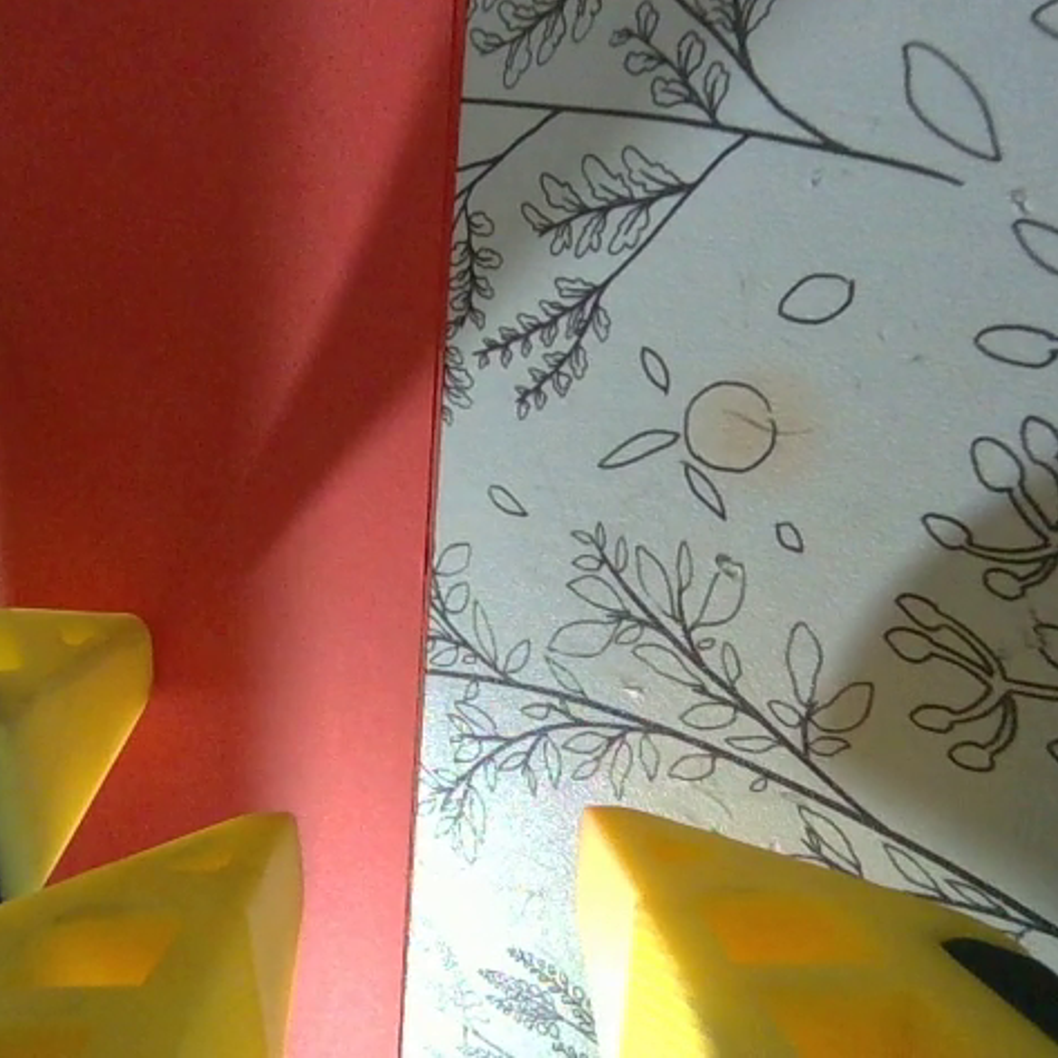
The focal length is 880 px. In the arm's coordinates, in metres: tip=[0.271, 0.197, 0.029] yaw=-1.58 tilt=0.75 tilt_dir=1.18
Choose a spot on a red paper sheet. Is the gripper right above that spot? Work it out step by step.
Red paper sheet: pixel (195, 184)
Spot straight below the gripper: (538, 788)
Offset right in the image ≈ -0.052 m
Offset up in the image ≈ 0.077 m
Image right, in the arm's axes = (cos(yaw), sin(yaw)) = (cos(-1.58), sin(-1.58)) = (-0.009, -1.000)
Image up, in the arm's axes = (-sin(yaw), cos(yaw)) = (1.000, -0.009)
Move = offset right × image right + offset up × image up = -0.052 × (-0.009, -1.000) + 0.077 × (1.000, -0.009) = (0.077, 0.051) m
Target = tip + move = (0.271, 0.197) + (0.077, 0.051) = (0.348, 0.248) m
Distance to move = √(0.077² + 0.051²) = 0.092 m
Lined up (within 0.02 m)? 0.092 ≥ 0.02, so no
